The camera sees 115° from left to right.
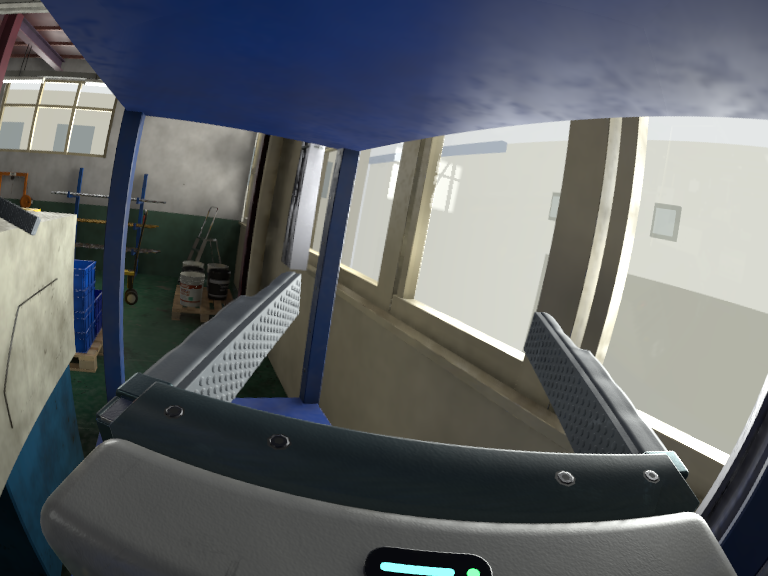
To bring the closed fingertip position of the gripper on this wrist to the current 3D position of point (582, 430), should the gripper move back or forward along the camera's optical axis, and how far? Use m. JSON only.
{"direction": "back", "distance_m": 0.086}

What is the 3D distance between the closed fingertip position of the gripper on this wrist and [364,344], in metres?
1.62

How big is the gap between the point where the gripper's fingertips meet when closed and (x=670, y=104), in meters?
0.26

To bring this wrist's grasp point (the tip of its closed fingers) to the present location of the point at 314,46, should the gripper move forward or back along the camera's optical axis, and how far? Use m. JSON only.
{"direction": "forward", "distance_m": 0.073}

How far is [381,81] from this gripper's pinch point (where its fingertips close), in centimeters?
26.3

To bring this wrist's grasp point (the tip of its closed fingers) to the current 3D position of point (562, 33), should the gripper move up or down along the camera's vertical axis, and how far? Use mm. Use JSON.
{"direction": "up", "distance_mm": 172}

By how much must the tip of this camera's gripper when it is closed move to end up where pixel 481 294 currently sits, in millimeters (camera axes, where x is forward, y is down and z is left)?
(9923, 162, -2610)

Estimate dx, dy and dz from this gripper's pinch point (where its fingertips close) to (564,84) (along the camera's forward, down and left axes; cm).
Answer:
(5.0, -17.8, -12.8)

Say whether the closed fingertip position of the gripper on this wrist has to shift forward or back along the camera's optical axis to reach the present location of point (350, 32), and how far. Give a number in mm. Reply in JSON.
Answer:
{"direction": "forward", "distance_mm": 40}

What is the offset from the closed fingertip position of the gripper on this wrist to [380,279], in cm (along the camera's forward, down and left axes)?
(155.4, -5.3, 3.3)

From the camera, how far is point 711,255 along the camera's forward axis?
4.89 metres

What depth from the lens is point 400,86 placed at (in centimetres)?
35.4

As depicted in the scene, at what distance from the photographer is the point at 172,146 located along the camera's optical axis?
546.0 centimetres

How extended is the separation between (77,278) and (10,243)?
197.2 centimetres

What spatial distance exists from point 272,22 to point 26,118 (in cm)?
1567.6

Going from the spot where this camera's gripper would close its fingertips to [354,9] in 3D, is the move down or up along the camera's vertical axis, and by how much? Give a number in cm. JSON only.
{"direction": "up", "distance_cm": 20.1}

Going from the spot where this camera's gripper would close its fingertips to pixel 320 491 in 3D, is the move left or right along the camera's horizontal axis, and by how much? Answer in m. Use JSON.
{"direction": "left", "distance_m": 0.028}

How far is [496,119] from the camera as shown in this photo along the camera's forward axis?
39.6 centimetres

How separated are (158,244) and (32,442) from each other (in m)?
5.67

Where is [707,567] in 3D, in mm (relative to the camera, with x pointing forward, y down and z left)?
(38, 51, -59)
